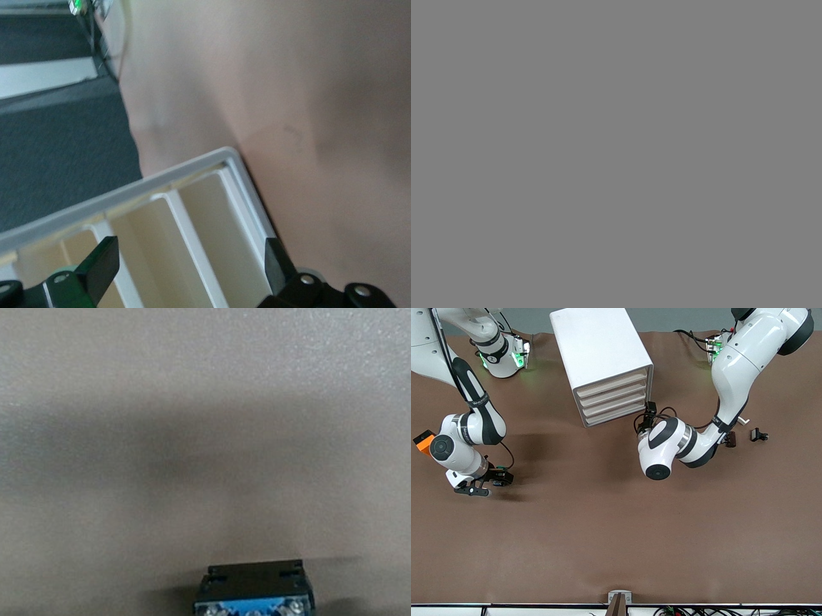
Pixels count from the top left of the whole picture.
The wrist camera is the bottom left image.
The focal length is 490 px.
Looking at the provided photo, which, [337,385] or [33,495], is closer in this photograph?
[337,385]

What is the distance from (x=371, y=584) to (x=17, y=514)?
0.388 feet

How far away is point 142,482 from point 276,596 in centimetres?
5.7

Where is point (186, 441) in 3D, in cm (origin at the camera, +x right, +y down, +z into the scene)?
(-0.6, -0.7, 15.5)

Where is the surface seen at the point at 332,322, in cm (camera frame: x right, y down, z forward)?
(3.8, -4.2, 14.2)

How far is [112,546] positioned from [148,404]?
0.048 meters

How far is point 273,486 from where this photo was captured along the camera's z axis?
15.3cm

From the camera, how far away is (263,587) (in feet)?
0.448

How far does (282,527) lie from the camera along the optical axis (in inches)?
6.09

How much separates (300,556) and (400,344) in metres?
0.073

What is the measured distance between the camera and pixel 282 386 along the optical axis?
14.7 centimetres

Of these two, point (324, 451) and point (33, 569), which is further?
point (33, 569)

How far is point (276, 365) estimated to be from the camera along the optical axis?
0.146m

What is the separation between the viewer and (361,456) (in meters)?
0.147

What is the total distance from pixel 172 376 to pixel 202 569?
63 mm

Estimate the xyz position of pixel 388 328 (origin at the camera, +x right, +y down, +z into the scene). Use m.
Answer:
(0.055, -0.040, 0.139)

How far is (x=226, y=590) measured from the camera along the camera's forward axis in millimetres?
138

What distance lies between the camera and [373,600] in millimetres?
154

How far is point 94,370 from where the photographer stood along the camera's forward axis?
0.509 feet

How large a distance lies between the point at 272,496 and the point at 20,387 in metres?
0.086
